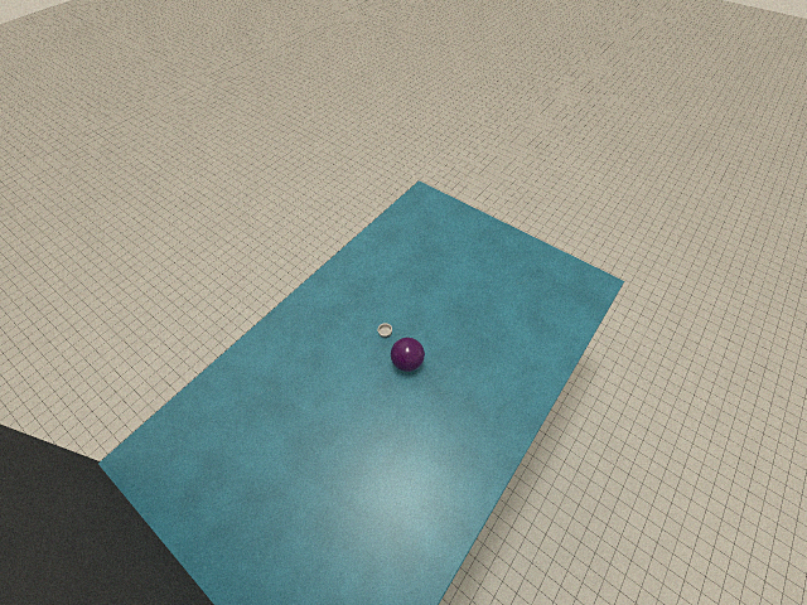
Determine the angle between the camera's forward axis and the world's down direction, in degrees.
About 34 degrees

